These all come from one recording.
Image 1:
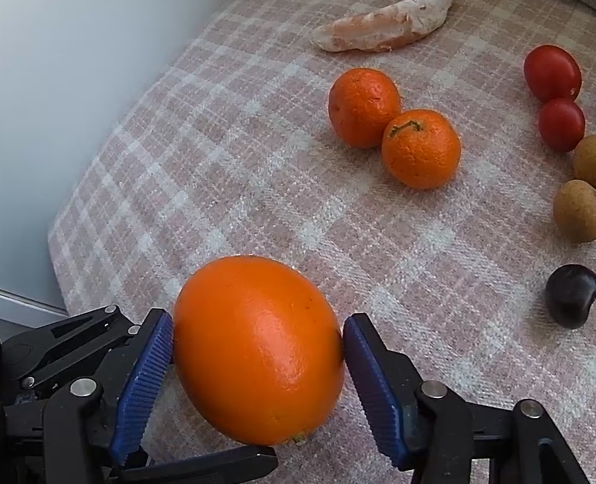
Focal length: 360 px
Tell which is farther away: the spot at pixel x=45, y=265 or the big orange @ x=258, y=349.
the spot at pixel x=45, y=265

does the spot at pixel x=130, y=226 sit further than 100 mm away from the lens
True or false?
true

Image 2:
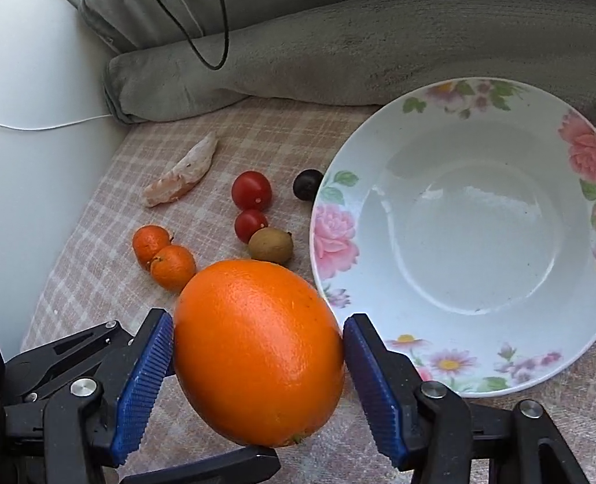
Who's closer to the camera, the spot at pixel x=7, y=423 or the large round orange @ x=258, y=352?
the spot at pixel x=7, y=423

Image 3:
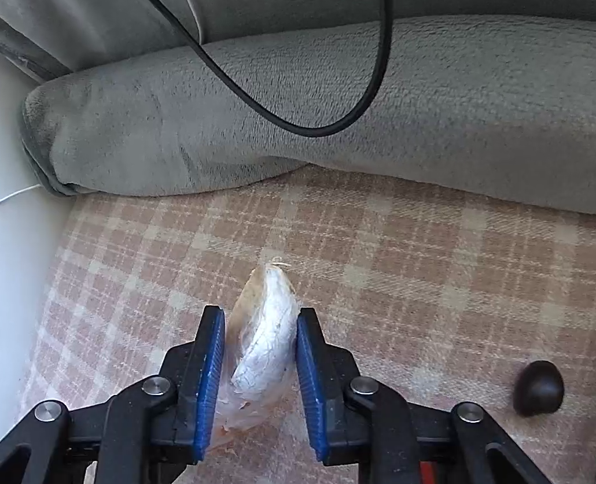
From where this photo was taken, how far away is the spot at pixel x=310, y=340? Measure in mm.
approximately 102 mm

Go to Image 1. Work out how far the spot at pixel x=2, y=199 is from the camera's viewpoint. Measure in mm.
approximately 292 mm

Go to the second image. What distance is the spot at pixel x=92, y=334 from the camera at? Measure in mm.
approximately 169 mm

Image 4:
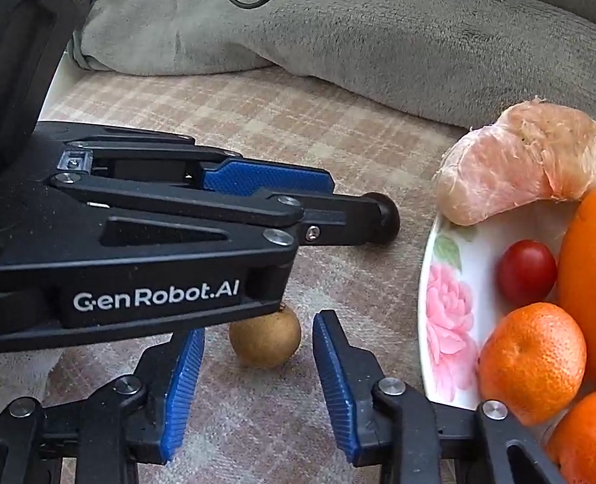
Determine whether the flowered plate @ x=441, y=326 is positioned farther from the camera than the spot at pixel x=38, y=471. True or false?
true

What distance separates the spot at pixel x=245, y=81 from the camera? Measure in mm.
approximately 241 mm

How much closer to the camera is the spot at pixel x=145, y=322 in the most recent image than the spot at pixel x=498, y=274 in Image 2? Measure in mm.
104 mm

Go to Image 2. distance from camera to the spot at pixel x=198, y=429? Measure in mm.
approximately 213 mm

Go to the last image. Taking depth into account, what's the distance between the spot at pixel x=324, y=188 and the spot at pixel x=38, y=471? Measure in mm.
approximately 144 mm

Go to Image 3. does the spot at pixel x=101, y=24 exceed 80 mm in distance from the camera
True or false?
true

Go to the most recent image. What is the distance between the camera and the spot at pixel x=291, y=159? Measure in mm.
approximately 195 mm

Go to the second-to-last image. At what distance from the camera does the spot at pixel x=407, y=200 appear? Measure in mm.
approximately 172 mm

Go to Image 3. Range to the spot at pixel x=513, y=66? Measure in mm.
approximately 99 mm

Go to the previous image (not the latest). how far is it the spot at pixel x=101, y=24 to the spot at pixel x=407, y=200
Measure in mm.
approximately 217 mm

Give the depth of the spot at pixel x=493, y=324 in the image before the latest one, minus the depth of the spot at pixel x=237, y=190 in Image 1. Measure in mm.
-72 mm

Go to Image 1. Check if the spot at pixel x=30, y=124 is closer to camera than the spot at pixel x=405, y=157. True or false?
false

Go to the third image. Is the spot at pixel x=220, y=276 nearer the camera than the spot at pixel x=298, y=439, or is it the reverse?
the spot at pixel x=298, y=439

